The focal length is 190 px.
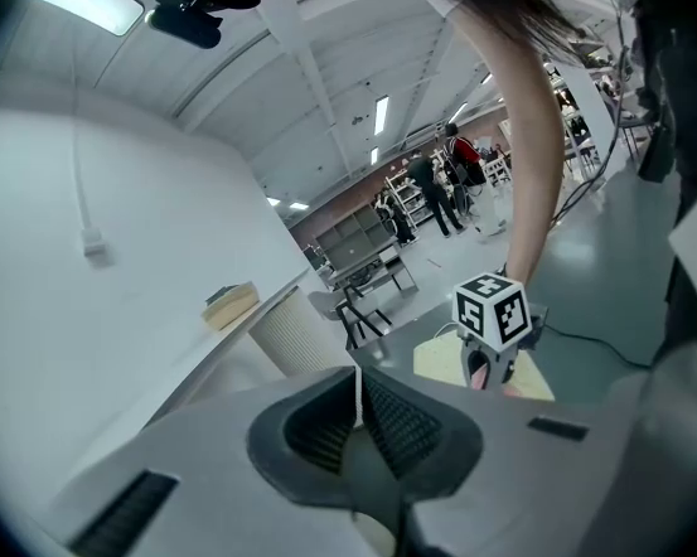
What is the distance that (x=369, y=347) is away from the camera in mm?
1388

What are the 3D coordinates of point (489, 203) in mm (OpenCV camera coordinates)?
(1987, -1050, 2185)

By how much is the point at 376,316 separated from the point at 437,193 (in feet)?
8.030

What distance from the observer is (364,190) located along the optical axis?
4373 mm

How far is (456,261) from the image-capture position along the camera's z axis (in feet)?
7.776

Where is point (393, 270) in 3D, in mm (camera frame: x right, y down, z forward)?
(561, -100, 2304)

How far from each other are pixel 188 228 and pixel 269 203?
1466 millimetres

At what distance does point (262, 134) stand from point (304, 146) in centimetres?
96.9

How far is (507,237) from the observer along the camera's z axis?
2050mm

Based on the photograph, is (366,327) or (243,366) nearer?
(243,366)

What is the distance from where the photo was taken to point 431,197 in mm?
3098

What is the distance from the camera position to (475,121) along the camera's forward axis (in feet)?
12.138

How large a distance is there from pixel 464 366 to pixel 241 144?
10.112 feet

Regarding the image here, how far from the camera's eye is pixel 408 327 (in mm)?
1320

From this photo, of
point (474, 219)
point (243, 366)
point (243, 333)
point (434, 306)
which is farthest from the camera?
point (474, 219)

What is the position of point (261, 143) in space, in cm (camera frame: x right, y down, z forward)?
(-126.0, -193.1, 223.1)

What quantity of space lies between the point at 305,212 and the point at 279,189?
950mm

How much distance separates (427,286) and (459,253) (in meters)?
0.810

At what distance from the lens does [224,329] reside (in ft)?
1.844

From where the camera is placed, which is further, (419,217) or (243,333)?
(419,217)

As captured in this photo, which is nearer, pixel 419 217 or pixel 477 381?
pixel 477 381

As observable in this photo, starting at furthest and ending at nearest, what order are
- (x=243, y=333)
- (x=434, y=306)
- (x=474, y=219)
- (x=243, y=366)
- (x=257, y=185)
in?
1. (x=474, y=219)
2. (x=257, y=185)
3. (x=434, y=306)
4. (x=243, y=366)
5. (x=243, y=333)

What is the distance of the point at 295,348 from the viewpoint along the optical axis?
69.2 centimetres
